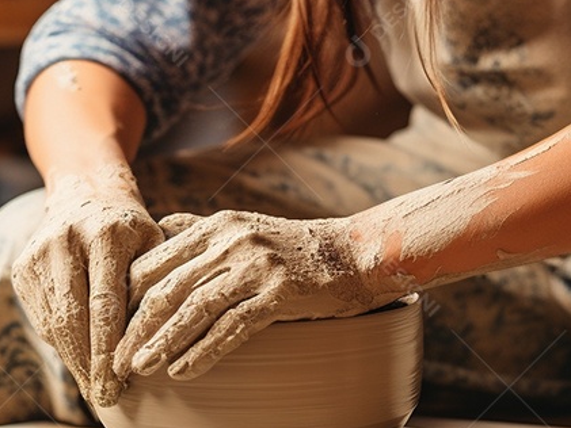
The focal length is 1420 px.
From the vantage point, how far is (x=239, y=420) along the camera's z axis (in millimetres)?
1152

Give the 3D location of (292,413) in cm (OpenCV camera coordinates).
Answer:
(1, 16, 115)

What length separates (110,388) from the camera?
117cm

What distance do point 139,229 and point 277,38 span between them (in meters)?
0.94

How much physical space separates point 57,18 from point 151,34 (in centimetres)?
12

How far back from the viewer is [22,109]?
64.9 inches

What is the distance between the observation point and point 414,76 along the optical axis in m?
1.69

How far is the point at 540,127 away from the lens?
157 cm

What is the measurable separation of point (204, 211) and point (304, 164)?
0.17 meters

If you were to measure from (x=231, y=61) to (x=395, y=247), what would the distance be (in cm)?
65

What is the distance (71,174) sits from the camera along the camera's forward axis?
1.40 metres

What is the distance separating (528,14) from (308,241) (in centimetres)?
47

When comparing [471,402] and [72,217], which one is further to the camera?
[471,402]

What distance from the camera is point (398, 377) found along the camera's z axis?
47.7 inches

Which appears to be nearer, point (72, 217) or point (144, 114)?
point (72, 217)

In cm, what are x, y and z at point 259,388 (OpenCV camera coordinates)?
(-2, 14, 115)

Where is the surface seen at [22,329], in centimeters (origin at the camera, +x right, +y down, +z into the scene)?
(-28, 12, 151)

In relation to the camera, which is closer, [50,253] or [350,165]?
[50,253]

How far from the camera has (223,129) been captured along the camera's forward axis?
3342mm

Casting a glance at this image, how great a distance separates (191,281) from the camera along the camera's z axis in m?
1.16

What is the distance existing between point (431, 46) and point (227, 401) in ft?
1.49
